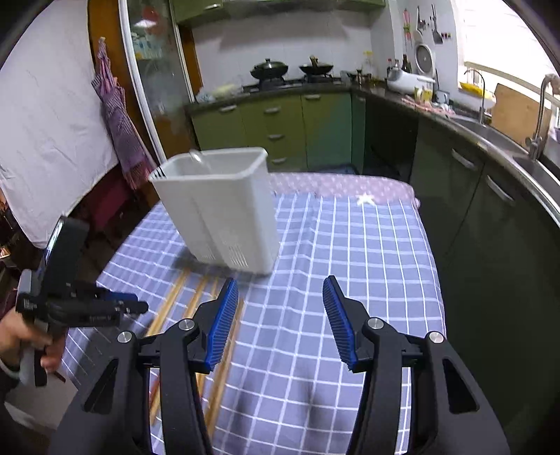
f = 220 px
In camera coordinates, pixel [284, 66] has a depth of 1.4 metres.
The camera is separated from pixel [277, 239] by 0.3 metres.
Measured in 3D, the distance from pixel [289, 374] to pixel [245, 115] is 1.7 metres.
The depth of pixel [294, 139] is 1.6 metres.
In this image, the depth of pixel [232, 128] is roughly 1.5 metres.
